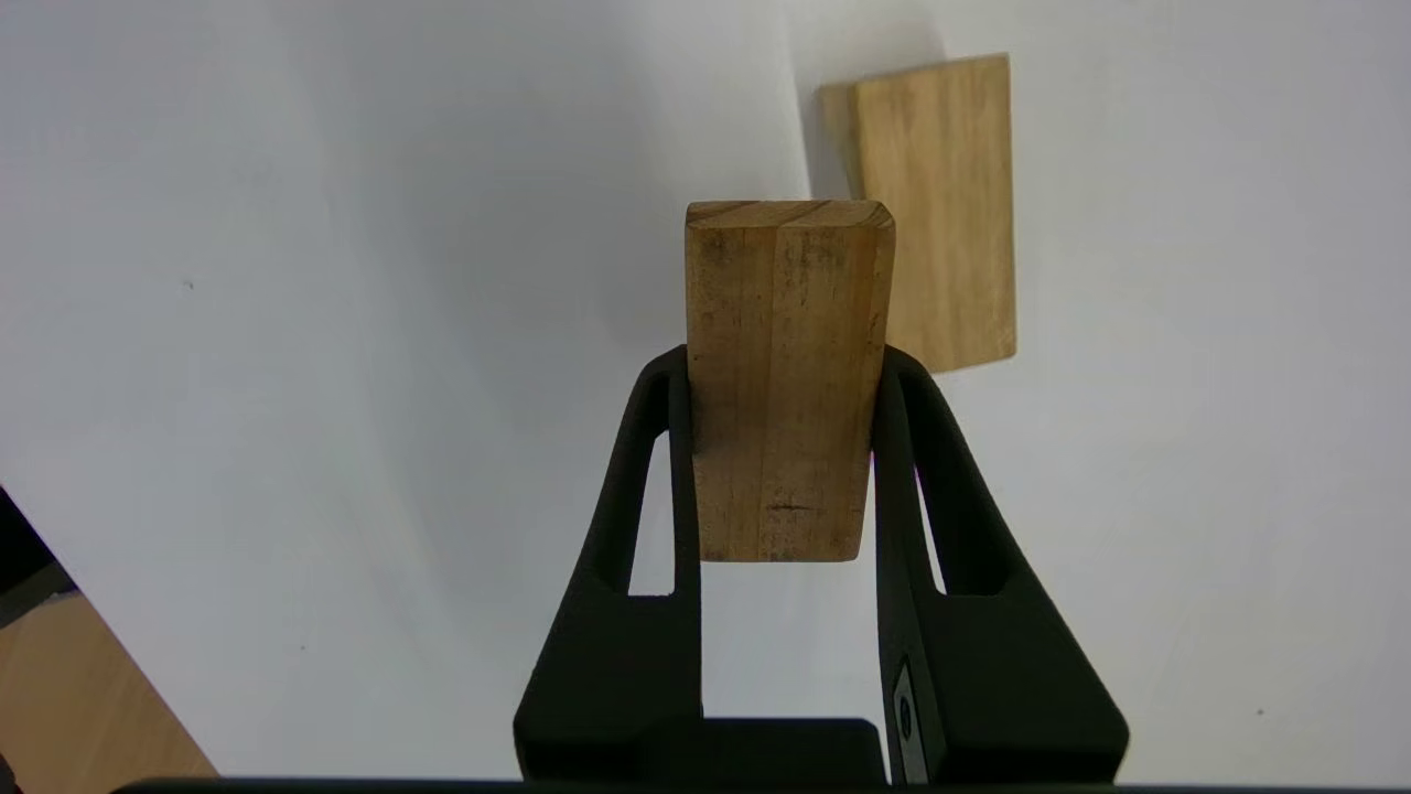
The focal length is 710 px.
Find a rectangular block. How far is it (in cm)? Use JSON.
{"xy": [796, 481], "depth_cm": 13.3}
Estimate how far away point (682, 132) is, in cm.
18.1
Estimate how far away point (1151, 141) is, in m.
0.20
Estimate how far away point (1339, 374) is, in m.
0.23
